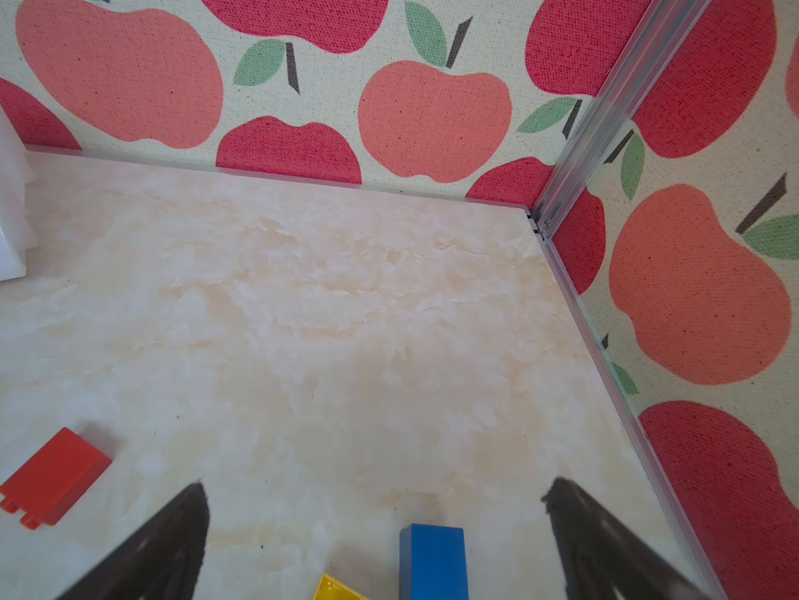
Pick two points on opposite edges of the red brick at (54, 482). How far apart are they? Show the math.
Physical size ≈ 3.6 cm
Edge pixels: (29, 459), (76, 502)
Size in the image = √((76 - 29)² + (502 - 459)²) = 64 px
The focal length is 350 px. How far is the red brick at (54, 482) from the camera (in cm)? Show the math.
Depth = focal length × physical size / size in the image = 350 × 3.6 / 64 = 19.7 cm
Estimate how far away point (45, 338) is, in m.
0.260
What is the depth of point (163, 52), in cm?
36.1
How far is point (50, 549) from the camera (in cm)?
19.5
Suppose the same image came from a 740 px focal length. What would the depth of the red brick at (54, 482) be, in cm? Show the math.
Depth = focal length × physical size / size in the image = 740 × 3.6 / 64 = 41.6 cm
